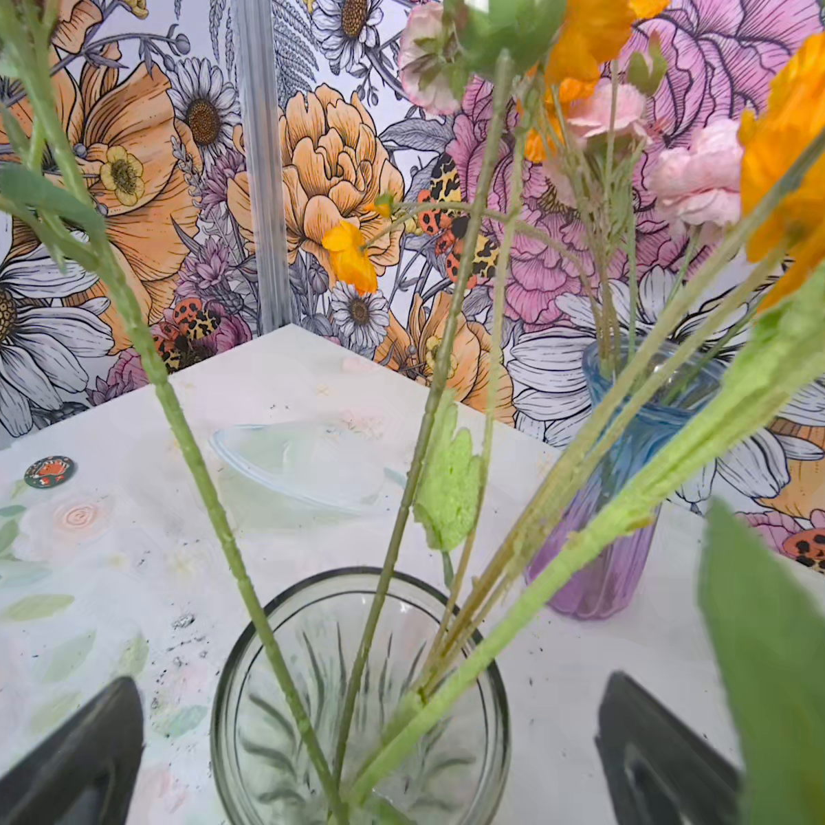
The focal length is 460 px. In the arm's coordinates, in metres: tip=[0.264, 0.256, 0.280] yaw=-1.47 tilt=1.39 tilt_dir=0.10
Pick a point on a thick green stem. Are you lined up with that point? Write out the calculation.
Thick green stem: pixel (504, 61)
Going straight down, the gripper lands: below the image
Error right in the image ≈ 0.049 m
Error up in the image ≈ 0.171 m
Image right, in the arm's axes = (cos(yaw), sin(yaw)) = (cos(-1.47), sin(-1.47)) = (0.101, -0.995)
Image up, in the arm's axes = (-sin(yaw), cos(yaw)) = (0.995, 0.101)
Move = error right · image right + error up · image up = 0.049 · (0.101, -0.995) + 0.171 · (0.995, 0.101) = (0.175, -0.031) m
Goal = tip + move = (0.264, 0.256) + (0.175, -0.031) = (0.439, 0.225) m
Length of the move = √(0.175² + (-0.031)²) = 0.178 m
Lined up (within 0.02 m)? 0.178 ≥ 0.02, so no
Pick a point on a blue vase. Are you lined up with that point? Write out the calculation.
Blue vase: pixel (596, 594)
Going straight down, the gripper lands: below the image
Error right in the image ≈ 0.209 m
Error up in the image ≈ 0.196 m
Image right, in the arm's axes = (cos(yaw), sin(yaw)) = (cos(-1.47), sin(-1.47)) = (0.101, -0.995)
Image up, in the arm's axes = (-sin(yaw), cos(yaw)) = (0.995, 0.101)
Move = error right · image right + error up · image up = 0.209 · (0.101, -0.995) + 0.196 · (0.995, 0.101) = (0.216, -0.188) m
Goal = tip + move = (0.264, 0.256) + (0.216, -0.188) = (0.480, 0.068) m
Length of the move = √(0.216² + (-0.188)²) = 0.286 m
Lined up (within 0.02 m)? 0.286 ≥ 0.02, so no
